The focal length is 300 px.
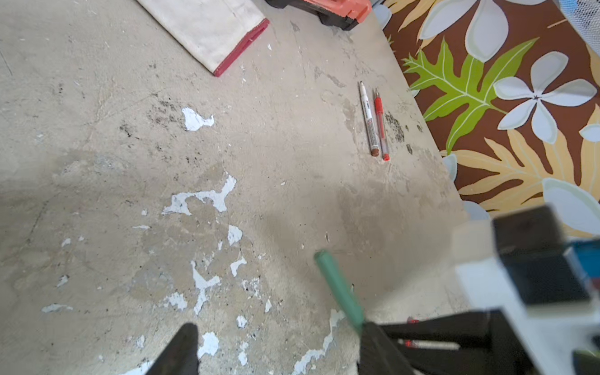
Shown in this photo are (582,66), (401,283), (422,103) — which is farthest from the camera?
(422,103)

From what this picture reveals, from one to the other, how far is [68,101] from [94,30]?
6.5 cm

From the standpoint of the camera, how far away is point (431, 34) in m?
0.697

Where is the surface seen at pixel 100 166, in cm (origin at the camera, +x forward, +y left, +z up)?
(18.9, 13.1, 1.3)

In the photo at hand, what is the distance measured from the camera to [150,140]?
0.219 metres

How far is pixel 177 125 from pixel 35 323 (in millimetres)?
147

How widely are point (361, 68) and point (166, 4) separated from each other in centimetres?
35.6

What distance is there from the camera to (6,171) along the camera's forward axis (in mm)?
155

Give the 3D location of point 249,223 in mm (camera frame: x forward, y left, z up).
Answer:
(256, 44, -28)

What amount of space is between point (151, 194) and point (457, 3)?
731 mm

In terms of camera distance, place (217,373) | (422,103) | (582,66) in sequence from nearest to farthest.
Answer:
1. (217,373)
2. (582,66)
3. (422,103)

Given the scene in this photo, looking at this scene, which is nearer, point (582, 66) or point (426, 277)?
point (426, 277)

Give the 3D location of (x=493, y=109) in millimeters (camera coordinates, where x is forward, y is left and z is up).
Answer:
(635, -388, 151)

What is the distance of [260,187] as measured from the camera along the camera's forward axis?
0.907 ft

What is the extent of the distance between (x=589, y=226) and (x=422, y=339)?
0.545 metres

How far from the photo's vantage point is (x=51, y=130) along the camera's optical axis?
0.176m

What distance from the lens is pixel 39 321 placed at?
0.484 feet

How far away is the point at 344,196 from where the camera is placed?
1.191ft

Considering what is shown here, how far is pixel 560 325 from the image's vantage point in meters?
0.141

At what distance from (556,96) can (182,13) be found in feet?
2.108

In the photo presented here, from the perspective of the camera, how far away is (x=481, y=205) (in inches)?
26.43

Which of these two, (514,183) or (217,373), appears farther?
(514,183)

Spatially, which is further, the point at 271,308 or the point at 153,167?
the point at 271,308
